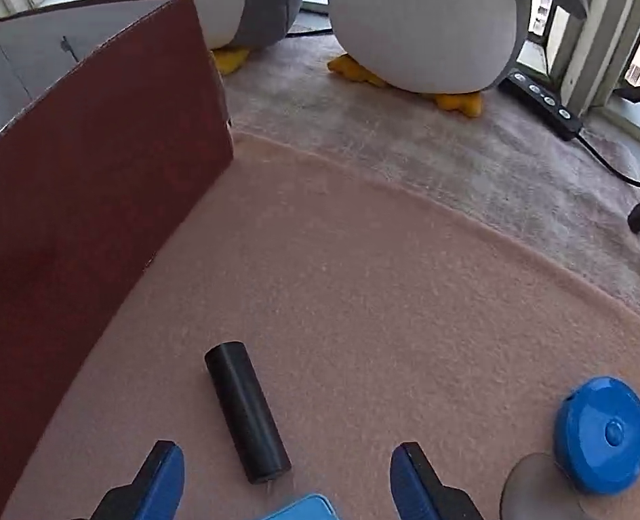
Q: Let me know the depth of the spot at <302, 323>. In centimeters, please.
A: I'd say 17.2 cm.
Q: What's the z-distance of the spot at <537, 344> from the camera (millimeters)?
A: Depth: 165 mm.
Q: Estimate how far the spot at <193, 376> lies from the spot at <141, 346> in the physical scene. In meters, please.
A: About 0.029 m.
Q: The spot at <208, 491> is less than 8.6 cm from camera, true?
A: nope
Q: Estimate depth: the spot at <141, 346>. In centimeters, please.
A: Its depth is about 16.7 cm.
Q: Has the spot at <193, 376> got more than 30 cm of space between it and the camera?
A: nope
